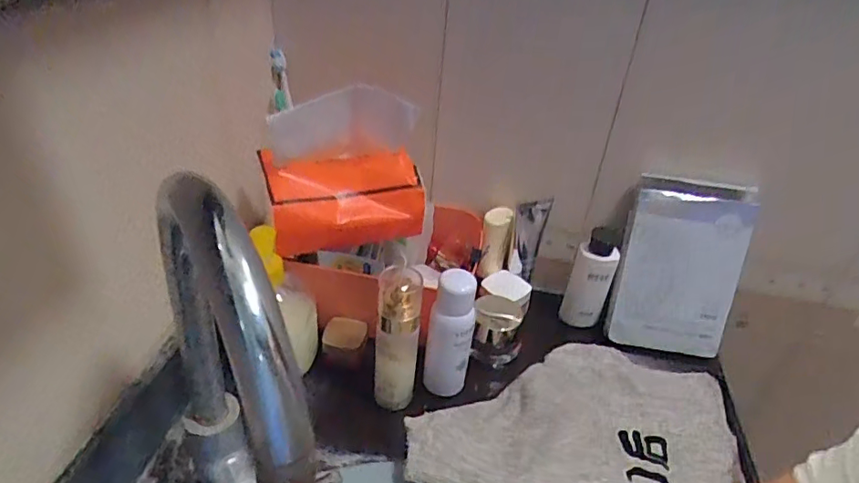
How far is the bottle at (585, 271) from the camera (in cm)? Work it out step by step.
Edge pixels: (608, 226), (575, 327)
Physical size ≈ 12.6 cm
Size in the image = √((608 - 575)² + (327 - 226)²) = 106 px
Focal length ≈ 540 px
Depth = focal length · physical size / size in the image = 540 · 12.6 / 106 = 64.2 cm
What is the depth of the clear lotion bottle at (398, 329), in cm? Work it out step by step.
Edge pixels: (403, 264), (394, 411)
Physical size ≈ 14.0 cm
Size in the image = √((403 - 394)² + (411 - 264)²) = 147 px
Depth = focal length · physical size / size in the image = 540 · 14.0 / 147 = 51.4 cm
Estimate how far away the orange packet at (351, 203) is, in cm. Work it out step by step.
Edge pixels: (270, 203), (426, 203)
Physical size ≈ 15.5 cm
Size in the image = 426 - 270 = 156 px
Depth = focal length · physical size / size in the image = 540 · 15.5 / 156 = 53.7 cm
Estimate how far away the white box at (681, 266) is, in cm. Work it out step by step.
Edge pixels: (703, 181), (665, 352)
Physical size ≈ 19.8 cm
Size in the image = √((703 - 665)² + (352 - 181)²) = 175 px
Depth = focal length · physical size / size in the image = 540 · 19.8 / 175 = 61.1 cm
